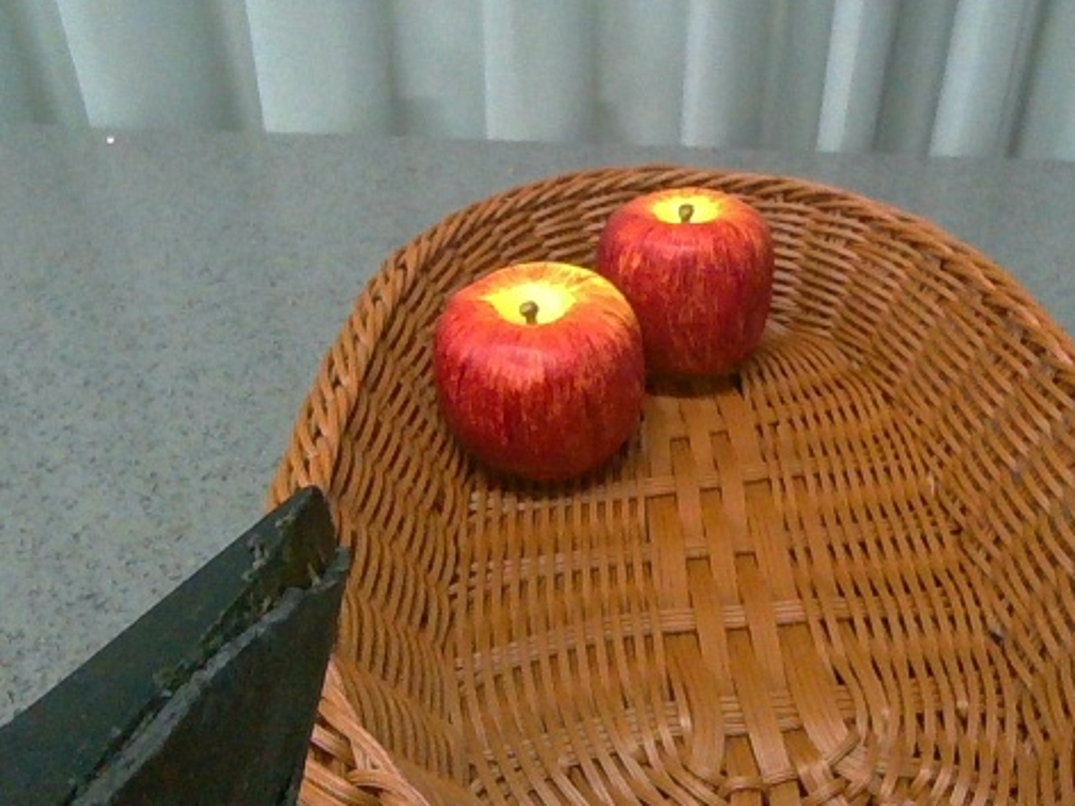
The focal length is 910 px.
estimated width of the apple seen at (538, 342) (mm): 67
